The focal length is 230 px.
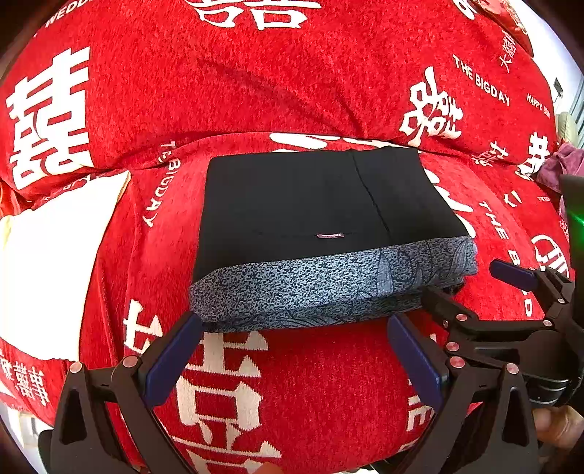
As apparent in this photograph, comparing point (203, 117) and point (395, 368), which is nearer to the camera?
point (395, 368)

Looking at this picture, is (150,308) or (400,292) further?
(150,308)

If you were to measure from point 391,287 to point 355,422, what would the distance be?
121 millimetres

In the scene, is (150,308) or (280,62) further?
(280,62)

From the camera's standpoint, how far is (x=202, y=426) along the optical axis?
0.137 meters

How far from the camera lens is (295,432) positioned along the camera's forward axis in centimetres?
14.0

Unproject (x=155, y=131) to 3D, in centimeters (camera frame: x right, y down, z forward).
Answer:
(-24.9, -21.0, 31.1)

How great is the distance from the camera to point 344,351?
0.180 meters

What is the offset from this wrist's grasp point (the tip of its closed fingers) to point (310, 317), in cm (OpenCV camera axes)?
(1.4, 2.1, 4.4)

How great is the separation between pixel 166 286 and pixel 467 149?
0.685 m

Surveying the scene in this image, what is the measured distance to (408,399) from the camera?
0.151 m

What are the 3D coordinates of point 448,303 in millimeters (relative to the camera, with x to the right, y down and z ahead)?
(107, 39, 125)

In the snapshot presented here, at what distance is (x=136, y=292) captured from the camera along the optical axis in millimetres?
211

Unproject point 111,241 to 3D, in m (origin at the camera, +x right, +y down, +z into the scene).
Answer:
(-0.263, -0.008, 0.249)

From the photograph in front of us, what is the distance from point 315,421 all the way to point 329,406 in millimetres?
18

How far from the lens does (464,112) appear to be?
337 mm

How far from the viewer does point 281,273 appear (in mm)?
151

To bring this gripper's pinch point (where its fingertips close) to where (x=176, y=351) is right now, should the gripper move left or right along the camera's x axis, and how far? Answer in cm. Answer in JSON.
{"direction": "left", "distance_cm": 5.3}

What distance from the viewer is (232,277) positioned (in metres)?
0.151

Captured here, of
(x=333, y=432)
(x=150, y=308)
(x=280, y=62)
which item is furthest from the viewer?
(x=280, y=62)

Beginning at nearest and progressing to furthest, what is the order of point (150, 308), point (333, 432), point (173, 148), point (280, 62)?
point (333, 432)
point (150, 308)
point (280, 62)
point (173, 148)

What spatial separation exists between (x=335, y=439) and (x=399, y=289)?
0.138 m

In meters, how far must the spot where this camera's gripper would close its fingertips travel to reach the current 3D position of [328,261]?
0.042

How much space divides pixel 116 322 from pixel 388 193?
34.6 cm

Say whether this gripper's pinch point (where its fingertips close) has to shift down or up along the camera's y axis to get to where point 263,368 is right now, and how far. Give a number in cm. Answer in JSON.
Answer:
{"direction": "down", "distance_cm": 6.7}

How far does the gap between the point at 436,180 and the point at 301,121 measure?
26.9 centimetres

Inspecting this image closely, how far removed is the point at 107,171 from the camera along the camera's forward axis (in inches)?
13.43
